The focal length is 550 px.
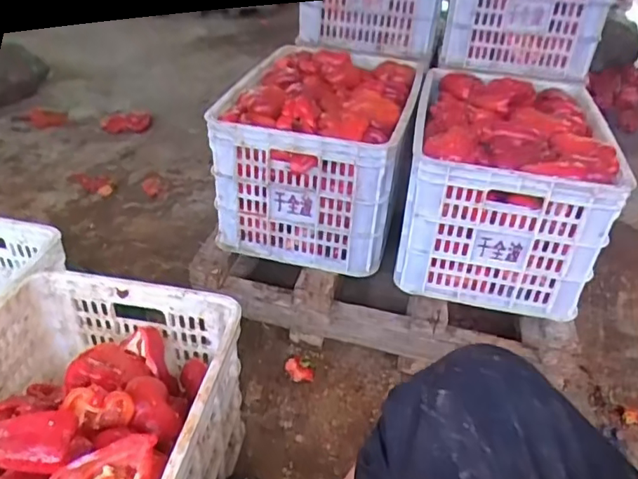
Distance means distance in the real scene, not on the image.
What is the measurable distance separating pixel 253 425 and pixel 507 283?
52.8 cm

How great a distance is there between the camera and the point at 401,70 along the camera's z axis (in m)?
1.308

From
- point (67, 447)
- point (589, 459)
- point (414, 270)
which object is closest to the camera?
point (589, 459)

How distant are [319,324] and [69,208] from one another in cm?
80.5

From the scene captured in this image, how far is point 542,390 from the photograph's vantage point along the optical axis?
48.1 cm

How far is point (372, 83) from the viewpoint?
1.186 metres

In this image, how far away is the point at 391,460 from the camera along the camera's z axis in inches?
21.27

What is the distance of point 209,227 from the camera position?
1518 mm

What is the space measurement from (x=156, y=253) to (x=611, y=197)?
1.015 m

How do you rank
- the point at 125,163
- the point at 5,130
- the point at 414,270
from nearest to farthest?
the point at 414,270 < the point at 125,163 < the point at 5,130

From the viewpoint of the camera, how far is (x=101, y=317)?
2.891 ft

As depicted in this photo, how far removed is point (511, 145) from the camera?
3.193ft

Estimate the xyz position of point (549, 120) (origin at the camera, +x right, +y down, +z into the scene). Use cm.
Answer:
(44.6, -23.1, 106.1)

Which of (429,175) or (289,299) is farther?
(289,299)

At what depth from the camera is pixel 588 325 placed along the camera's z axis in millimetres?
1221

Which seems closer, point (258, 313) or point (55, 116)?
point (258, 313)

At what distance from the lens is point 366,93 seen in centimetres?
111.8

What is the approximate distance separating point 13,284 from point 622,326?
4.116 ft

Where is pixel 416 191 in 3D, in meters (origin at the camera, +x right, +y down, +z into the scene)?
(0.169, -0.083, 0.946)

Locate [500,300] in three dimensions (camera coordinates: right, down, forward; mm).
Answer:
(342, 116, 1033)

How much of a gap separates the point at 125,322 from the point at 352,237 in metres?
0.434

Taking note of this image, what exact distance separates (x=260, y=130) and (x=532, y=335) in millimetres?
695

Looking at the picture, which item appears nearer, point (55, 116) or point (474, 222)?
point (474, 222)
